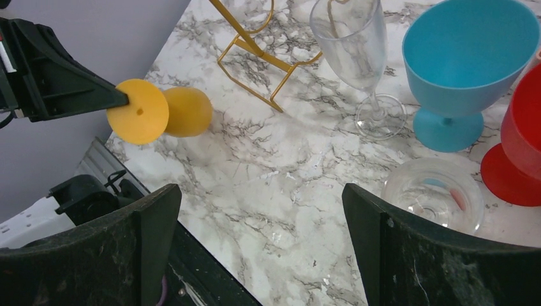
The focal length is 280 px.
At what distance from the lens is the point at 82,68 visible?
30.7 cm

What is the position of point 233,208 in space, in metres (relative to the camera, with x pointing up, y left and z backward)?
(-0.088, 0.064, -0.456)

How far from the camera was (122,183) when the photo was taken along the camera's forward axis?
0.597 metres

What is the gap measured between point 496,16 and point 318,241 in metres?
0.300

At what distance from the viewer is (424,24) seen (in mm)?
229

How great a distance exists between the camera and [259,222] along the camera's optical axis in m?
0.427

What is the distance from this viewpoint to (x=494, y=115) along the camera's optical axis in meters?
0.323

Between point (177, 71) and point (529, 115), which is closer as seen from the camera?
point (529, 115)

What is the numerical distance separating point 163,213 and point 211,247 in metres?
0.357

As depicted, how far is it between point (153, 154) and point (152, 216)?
516mm

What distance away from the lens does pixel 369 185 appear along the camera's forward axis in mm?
367

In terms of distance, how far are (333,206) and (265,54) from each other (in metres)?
0.265

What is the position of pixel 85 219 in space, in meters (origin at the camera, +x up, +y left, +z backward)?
(-0.102, 0.292, -0.429)

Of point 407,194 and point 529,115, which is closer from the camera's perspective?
point 529,115

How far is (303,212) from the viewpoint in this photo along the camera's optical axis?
39.8 centimetres

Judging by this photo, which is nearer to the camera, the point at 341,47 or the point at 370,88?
the point at 341,47

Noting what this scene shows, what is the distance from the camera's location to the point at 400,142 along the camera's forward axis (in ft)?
1.193
